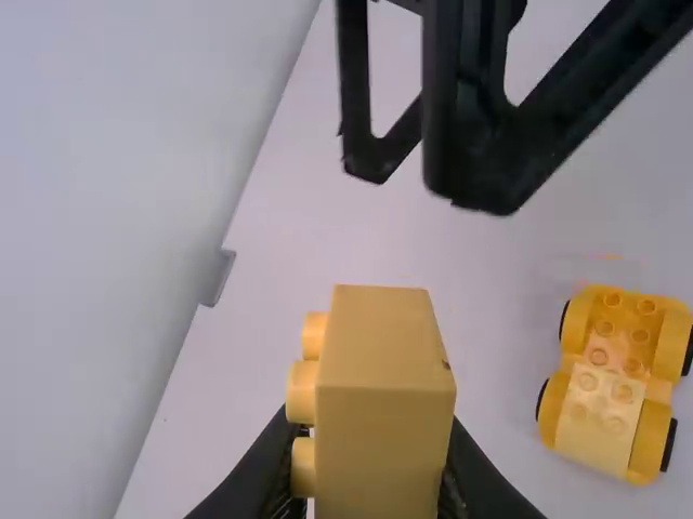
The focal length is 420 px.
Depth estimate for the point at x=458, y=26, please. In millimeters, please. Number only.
52
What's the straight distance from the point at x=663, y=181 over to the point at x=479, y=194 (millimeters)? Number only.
264
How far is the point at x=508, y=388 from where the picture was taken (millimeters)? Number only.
265
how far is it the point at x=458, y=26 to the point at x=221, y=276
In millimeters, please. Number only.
445
